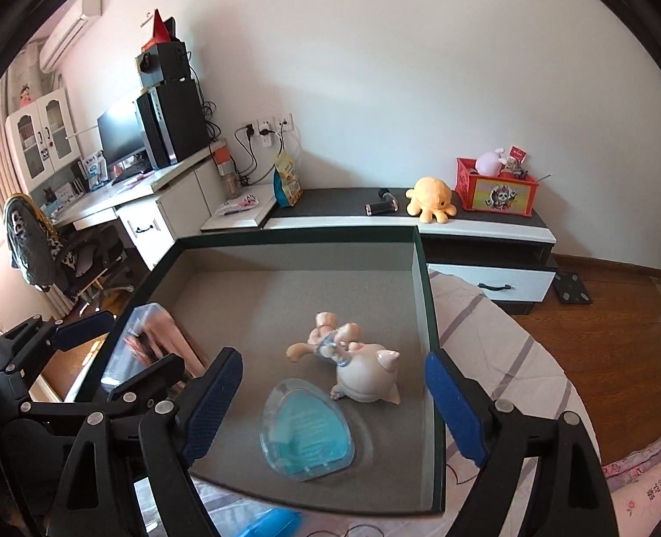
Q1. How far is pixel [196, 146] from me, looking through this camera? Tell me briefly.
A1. Estimated at 40.5 inches.

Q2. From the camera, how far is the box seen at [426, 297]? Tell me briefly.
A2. The depth is 7.3 inches.

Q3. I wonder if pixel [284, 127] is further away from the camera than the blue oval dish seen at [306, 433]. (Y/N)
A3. Y

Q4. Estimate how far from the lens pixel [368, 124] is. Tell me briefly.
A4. Maybe 40.9 inches.

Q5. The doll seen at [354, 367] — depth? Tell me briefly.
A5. The camera is 6.3 inches from the doll seen at [354, 367].

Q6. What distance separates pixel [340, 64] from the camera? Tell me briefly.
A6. 34.8 inches or so.

